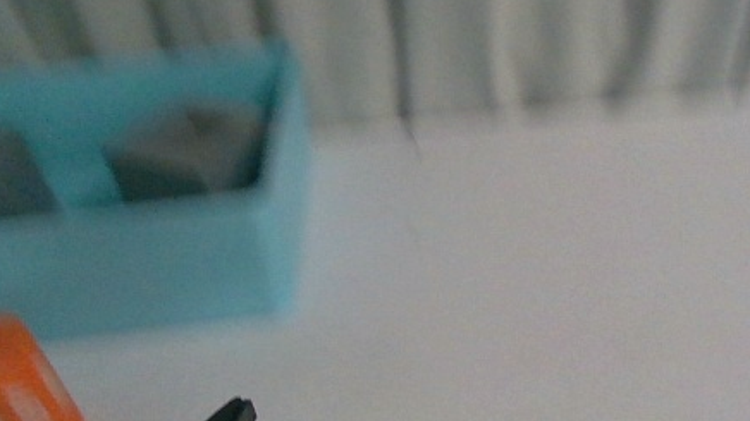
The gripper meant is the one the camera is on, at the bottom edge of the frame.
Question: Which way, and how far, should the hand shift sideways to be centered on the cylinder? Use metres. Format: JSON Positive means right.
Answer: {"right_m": -0.229}

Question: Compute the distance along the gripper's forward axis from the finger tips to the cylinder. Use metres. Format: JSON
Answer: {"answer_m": 0.181}

